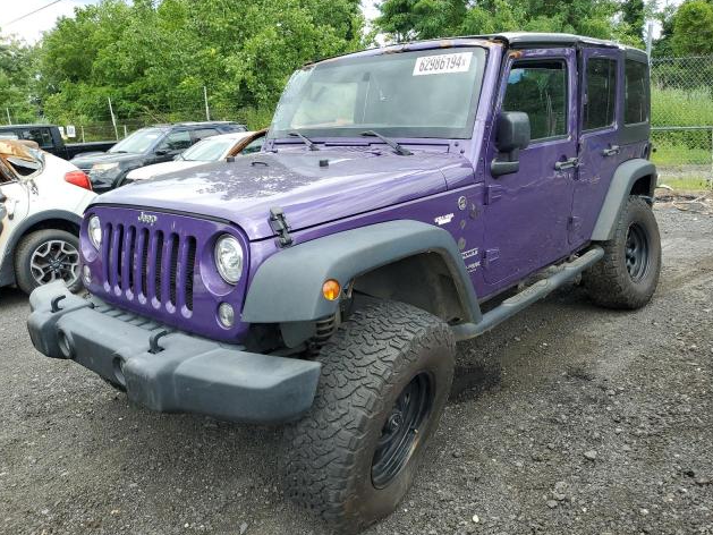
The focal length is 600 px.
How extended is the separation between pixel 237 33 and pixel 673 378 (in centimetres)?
2086

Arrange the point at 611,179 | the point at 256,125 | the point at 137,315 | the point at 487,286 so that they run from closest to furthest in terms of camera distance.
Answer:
the point at 137,315 < the point at 487,286 < the point at 611,179 < the point at 256,125

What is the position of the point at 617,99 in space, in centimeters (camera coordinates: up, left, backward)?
(125, -194, -450)

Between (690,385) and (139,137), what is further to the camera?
(139,137)

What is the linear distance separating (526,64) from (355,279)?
1.79 metres

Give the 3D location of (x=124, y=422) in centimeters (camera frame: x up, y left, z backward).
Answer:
(-88, 132, -342)

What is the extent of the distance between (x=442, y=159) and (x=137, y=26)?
27235mm

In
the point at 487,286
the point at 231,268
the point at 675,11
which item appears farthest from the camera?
the point at 675,11

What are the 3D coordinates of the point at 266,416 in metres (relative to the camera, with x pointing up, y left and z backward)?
(-0.51, 0.31, -2.06)

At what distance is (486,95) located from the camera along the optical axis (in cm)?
317

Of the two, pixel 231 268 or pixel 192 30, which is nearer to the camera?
pixel 231 268

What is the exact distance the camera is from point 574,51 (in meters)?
3.93

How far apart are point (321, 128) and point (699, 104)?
35.8ft

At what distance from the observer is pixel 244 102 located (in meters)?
21.3

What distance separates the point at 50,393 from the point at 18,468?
0.86 m

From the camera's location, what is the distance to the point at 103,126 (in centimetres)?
2912

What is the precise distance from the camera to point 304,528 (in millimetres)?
2519

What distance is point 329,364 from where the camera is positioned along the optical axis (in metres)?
2.34

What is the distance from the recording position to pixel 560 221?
3899mm

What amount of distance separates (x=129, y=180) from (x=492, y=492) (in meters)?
8.30

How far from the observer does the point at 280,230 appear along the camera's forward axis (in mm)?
2255

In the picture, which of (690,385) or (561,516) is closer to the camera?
(561,516)

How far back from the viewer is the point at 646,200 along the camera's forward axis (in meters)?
4.95
